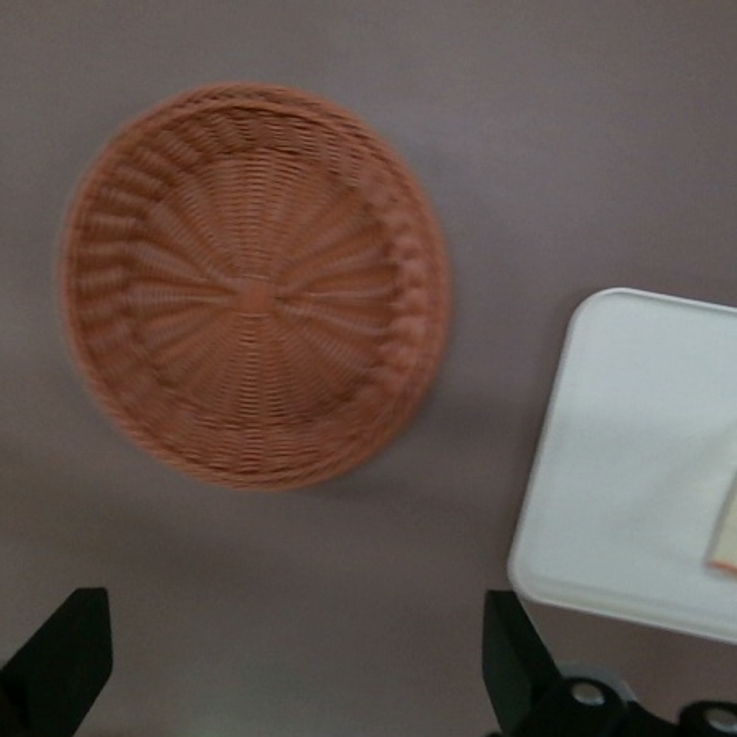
breadth of the basket	28.7 centimetres
the basket camera range	49.9 centimetres
